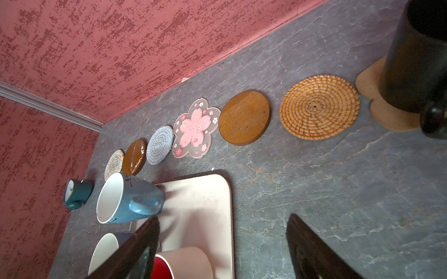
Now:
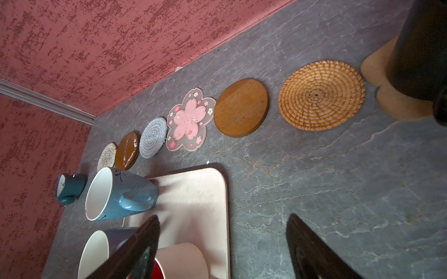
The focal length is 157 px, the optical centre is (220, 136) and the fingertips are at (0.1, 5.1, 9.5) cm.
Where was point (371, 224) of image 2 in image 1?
[368, 228]
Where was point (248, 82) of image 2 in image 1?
[251, 94]
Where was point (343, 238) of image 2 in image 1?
[341, 241]
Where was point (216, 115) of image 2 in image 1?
[221, 124]
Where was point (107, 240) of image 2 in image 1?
[117, 242]
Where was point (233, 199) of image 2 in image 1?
[237, 204]
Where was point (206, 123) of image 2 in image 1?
[211, 131]
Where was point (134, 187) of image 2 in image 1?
[143, 192]
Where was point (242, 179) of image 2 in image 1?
[246, 185]
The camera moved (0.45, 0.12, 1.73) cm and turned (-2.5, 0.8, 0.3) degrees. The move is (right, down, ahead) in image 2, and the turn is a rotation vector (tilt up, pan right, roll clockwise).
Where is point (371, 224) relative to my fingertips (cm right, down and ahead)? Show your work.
Match in image 1: (368, 228)
Lens distortion: small
Corrected for the turn = (368, 228) rotated by (2.5, -0.8, -0.3) degrees = (361, 217)
Disparity in x = 361 - 371 = -10 px
Pixels from centre = 361 - 220 = 141 px
Depth = (focal length * move right - pixels from centre * move ahead) / disparity = (157 * 0.45 - 141 * 1.73) / (-10) = (70.65 - 243.93) / (-10) = -173.28 / (-10) = 17.3 cm
Right of the camera ≈ 16.7 cm
Down from the camera ≈ 9.1 cm
From the fingertips = (right, down, depth) - fingertips = (16.7, 9.1, 17.3) - (0.1, 5.1, 9.5) = (16.6, 4.0, 7.8) cm
Between the fingers? no
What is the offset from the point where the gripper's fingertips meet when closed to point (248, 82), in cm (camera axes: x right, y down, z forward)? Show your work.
Match in image 1: (251, 94)
Lens distortion: small
Corrected for the turn = (251, 94) rotated by (2.5, -0.8, -0.3) degrees = (249, 87)
Disparity in y = 87 - 82 = 5 px, too small to triangulate
Depth by eye ≈ 29.8 cm
Right of the camera ≈ 5.2 cm
Down from the camera ≈ -9.6 cm
From the fingertips = (right, down, depth) - fingertips = (5.2, -9.6, 29.8) - (0.1, 5.1, 9.5) = (5.1, -14.7, 20.3) cm
Between the fingers? no
